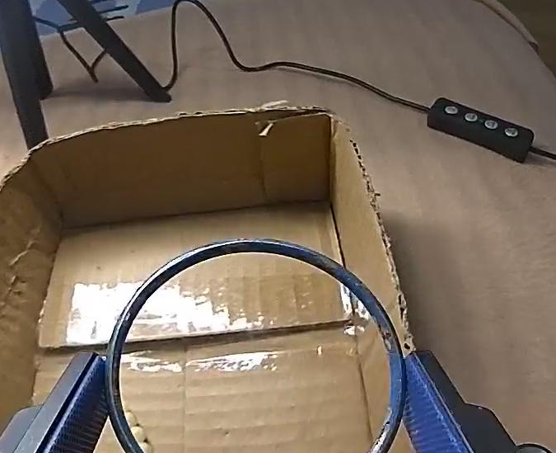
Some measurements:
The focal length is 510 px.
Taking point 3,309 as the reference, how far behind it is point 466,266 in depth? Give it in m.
~0.032 metres
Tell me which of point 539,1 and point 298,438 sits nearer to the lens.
Point 298,438
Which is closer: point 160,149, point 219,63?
Point 160,149
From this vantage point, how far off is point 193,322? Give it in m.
~0.229 metres
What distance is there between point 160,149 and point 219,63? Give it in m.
~0.170 metres
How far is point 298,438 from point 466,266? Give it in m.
~0.119 metres
